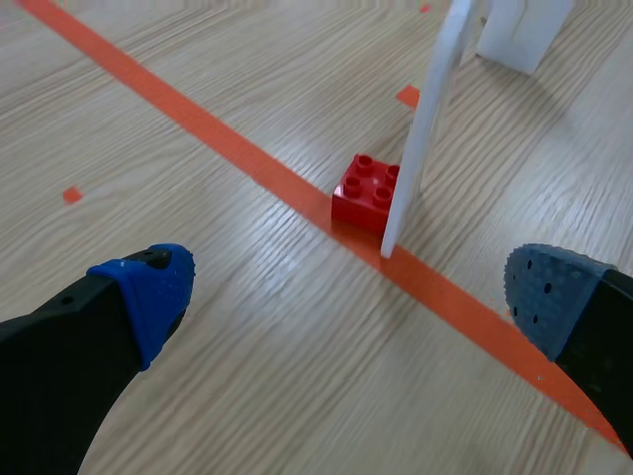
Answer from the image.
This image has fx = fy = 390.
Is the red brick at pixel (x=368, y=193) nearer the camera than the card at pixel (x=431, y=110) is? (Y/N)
N

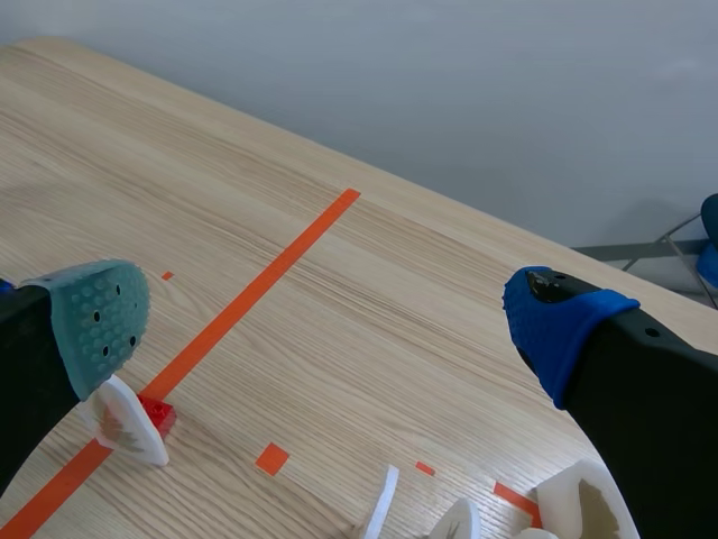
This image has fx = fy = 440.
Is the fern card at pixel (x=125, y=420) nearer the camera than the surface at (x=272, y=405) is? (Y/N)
Y

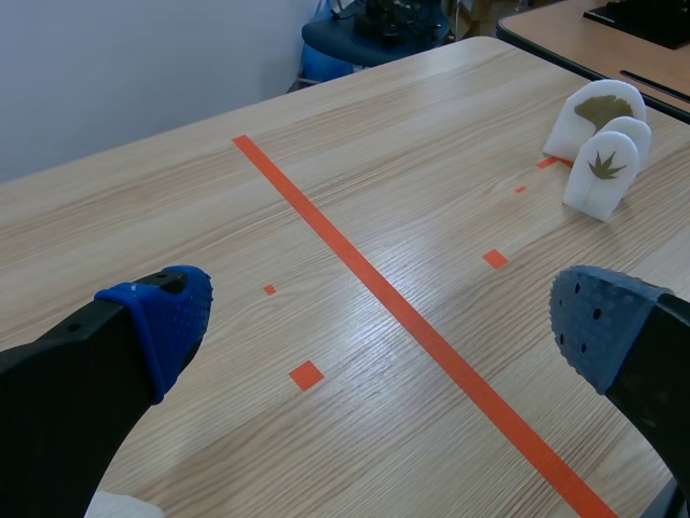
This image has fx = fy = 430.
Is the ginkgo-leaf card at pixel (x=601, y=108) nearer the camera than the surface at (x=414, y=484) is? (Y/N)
N

